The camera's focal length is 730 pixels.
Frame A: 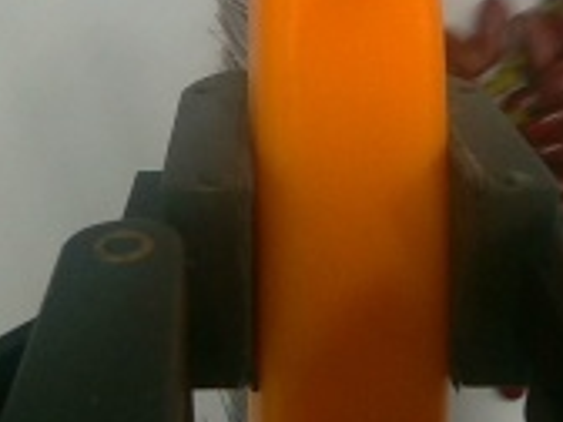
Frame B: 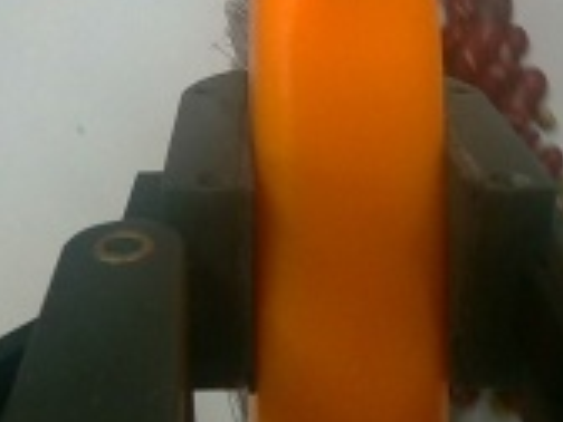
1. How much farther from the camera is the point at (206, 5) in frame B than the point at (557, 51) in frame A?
5.1 centimetres
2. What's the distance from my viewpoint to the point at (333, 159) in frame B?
8.2 centimetres
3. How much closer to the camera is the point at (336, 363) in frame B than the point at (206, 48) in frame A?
9.5 centimetres
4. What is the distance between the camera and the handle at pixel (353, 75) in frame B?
8.2 centimetres
